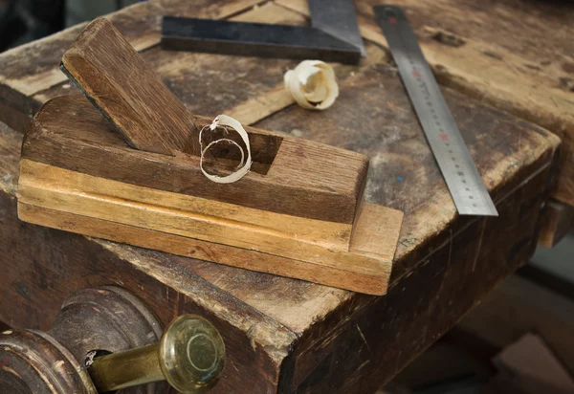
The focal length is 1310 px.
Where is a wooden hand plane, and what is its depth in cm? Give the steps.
Location: (170, 190)
Edge pixels: (33, 121), (391, 253)
Apparent size = √((391 − 33)² + (253 − 121)²) = 382 px
Real size ≈ 22.2 cm
Distance = focal length × real size ÷ apparent size = 1310 × 22.2 ÷ 382 = 76.1 cm
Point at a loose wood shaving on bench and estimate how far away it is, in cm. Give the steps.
Location: (244, 137)
Edge pixels: (224, 115), (231, 183)
Apparent size = √((231 − 224)² + (183 − 115)²) = 68 px
Real size ≈ 4.0 cm
Distance = focal length × real size ÷ apparent size = 1310 × 4.0 ÷ 68 = 77.1 cm
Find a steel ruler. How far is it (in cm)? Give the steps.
Location: (435, 117)
Edge pixels: (384, 6), (479, 214)
Apparent size = √((479 − 384)² + (214 − 6)²) = 229 px
Real size ≈ 16.3 cm
Distance = focal length × real size ÷ apparent size = 1310 × 16.3 ÷ 229 = 93.2 cm
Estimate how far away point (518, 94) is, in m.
0.974
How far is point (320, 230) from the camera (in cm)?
75.5
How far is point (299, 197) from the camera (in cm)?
74.5
